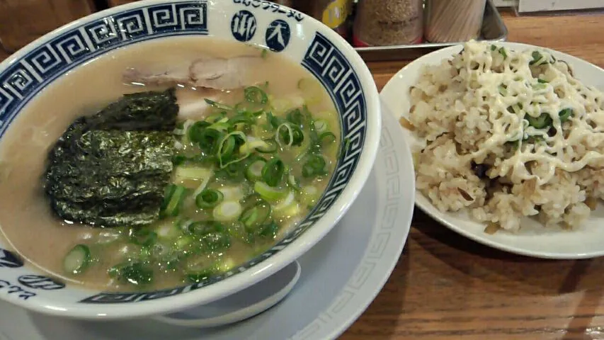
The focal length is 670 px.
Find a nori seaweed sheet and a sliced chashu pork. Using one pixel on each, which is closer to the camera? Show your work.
Nori seaweed sheet: pixel (114, 162), depth ≈ 34.2 cm
Sliced chashu pork: pixel (201, 73), depth ≈ 39.5 cm
Compare the depths: 34.2 < 39.5
Closer: nori seaweed sheet
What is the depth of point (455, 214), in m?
0.384
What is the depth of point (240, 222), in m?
0.313
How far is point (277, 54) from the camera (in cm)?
39.6
